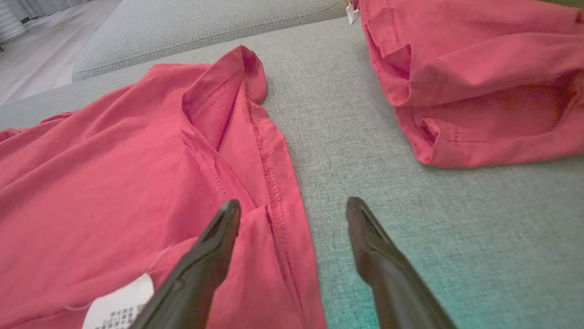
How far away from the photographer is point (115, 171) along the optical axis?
15.9 centimetres

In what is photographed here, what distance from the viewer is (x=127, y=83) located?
0.256 meters

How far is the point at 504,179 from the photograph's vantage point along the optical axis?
127 millimetres

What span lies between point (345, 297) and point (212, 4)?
55.4 centimetres

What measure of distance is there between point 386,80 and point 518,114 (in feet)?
0.230

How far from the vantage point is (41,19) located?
8.954ft

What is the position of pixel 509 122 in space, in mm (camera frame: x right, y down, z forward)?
(113, -22, 136)

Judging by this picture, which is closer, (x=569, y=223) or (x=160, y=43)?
(x=569, y=223)

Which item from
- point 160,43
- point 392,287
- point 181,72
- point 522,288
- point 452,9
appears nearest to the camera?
point 392,287

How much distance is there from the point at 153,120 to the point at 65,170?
0.208 feet

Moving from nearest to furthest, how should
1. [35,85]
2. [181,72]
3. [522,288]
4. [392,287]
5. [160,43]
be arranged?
1. [392,287]
2. [522,288]
3. [181,72]
4. [160,43]
5. [35,85]

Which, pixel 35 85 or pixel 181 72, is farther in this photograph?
pixel 35 85

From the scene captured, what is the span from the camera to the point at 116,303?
0.091m

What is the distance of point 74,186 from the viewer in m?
0.155

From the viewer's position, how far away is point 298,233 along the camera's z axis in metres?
0.117

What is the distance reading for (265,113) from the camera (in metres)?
0.172

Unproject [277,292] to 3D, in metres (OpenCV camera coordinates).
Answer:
(-0.005, 0.048, 0.095)

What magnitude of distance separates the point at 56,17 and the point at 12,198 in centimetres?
370.3

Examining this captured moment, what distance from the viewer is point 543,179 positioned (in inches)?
4.90

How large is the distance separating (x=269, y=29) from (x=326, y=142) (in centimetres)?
38.2

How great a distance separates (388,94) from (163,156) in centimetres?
13.8

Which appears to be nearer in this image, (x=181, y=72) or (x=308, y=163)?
(x=308, y=163)

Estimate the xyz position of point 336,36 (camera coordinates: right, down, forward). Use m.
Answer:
(0.044, -0.125, 0.266)
